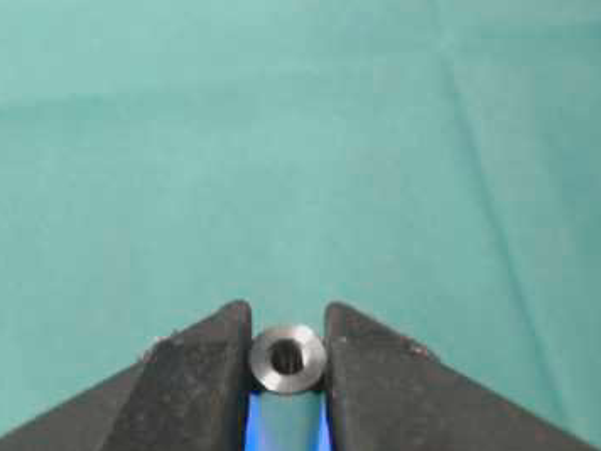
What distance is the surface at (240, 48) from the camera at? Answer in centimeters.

37.2 centimeters

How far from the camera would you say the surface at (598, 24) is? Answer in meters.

0.379 meters

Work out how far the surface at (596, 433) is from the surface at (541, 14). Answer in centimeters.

15.8 centimeters

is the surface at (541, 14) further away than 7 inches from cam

yep

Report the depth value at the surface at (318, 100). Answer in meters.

0.359 meters

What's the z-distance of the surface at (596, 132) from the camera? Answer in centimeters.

35.0 centimeters

